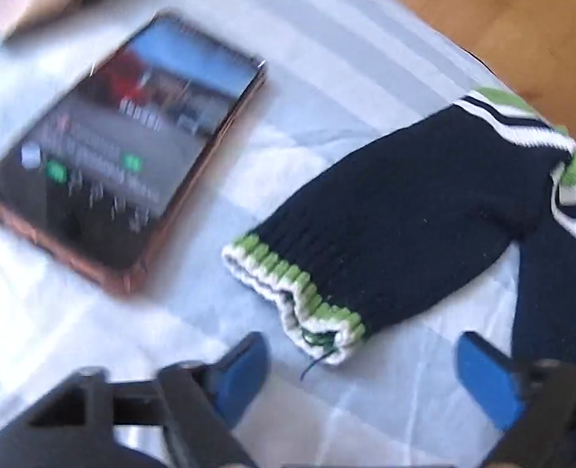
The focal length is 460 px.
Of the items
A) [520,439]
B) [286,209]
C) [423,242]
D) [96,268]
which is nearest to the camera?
[520,439]

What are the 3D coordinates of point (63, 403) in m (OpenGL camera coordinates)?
(-0.049, -0.035, -0.084)

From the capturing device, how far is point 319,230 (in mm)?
198

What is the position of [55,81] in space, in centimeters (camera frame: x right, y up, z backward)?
(-11.3, 7.0, -18.7)

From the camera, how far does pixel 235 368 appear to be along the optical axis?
0.109 m

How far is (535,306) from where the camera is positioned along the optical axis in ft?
0.760

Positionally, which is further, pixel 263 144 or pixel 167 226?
pixel 263 144

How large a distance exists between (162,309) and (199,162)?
6.6 centimetres

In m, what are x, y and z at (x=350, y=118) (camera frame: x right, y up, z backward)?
(0.038, 0.072, -0.275)

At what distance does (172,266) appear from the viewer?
0.551ft

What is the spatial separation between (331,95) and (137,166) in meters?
0.150

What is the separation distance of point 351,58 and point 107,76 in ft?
0.642

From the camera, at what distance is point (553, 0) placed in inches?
17.73

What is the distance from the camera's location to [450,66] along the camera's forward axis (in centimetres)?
43.4

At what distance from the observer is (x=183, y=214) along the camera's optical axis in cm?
18.2

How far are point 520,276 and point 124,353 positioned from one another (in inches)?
9.16

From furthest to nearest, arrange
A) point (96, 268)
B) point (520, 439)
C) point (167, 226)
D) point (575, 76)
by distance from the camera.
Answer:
point (575, 76) → point (167, 226) → point (96, 268) → point (520, 439)

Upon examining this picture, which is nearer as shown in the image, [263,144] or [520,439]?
[520,439]

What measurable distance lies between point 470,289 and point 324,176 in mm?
102

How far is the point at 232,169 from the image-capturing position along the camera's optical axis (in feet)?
0.679

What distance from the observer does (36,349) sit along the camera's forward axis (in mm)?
128

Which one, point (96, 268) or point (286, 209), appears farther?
point (286, 209)

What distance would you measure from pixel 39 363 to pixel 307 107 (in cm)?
20.0
